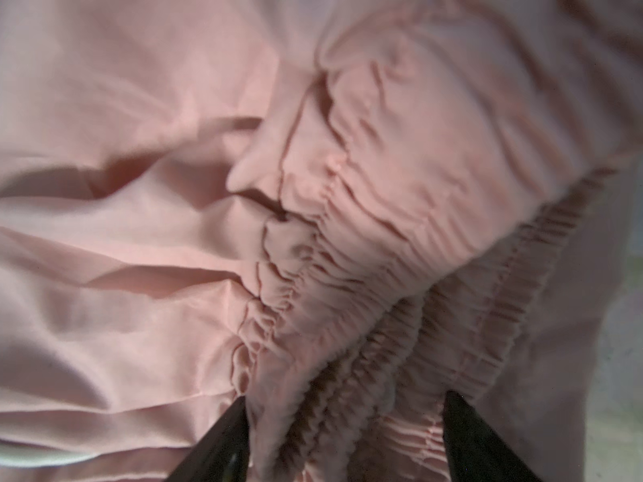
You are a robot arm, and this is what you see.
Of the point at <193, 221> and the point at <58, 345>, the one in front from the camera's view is the point at <193, 221>.
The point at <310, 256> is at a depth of 9 centimetres.
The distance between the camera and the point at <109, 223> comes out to 10 centimetres.
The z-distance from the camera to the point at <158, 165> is 9 centimetres.
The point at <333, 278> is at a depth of 8 centimetres.
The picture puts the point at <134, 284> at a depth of 11 centimetres.
